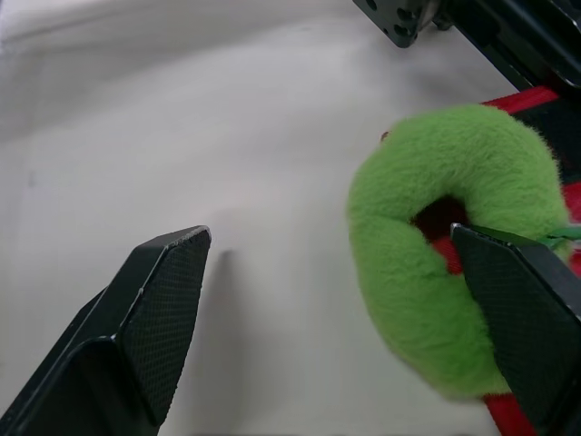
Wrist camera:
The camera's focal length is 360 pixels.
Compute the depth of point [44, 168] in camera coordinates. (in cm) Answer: 13.0 cm from the camera.
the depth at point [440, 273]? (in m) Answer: That's 0.092 m.
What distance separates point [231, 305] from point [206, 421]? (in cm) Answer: About 3.0 cm apart.
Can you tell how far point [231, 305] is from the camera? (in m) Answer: Roughly 0.101 m from the viewpoint.
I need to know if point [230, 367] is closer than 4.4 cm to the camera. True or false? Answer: False
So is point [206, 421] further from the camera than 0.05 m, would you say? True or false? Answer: True
